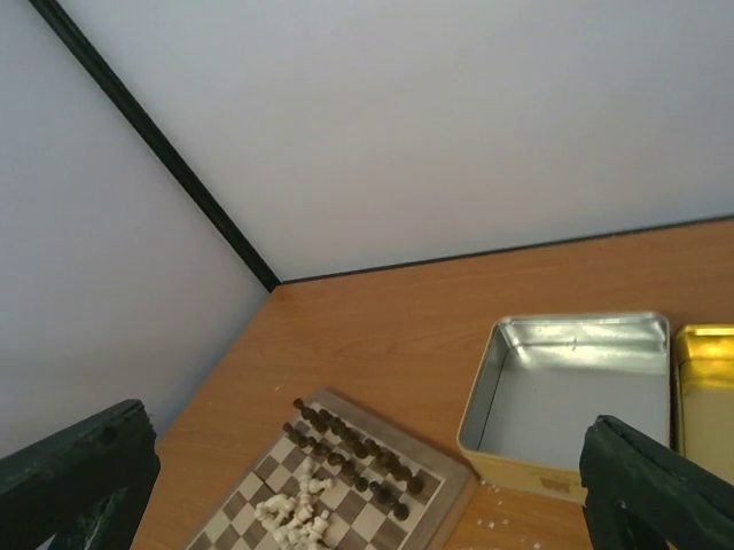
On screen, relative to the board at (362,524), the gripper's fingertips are higher.
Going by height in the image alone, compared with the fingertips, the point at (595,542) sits lower.
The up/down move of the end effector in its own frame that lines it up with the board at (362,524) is 37.1 cm down.
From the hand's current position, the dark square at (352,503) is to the left.
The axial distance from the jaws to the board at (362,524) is 21.8 cm.
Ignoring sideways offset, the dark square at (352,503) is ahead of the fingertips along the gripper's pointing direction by 24.4 cm.
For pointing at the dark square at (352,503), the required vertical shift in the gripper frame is down.
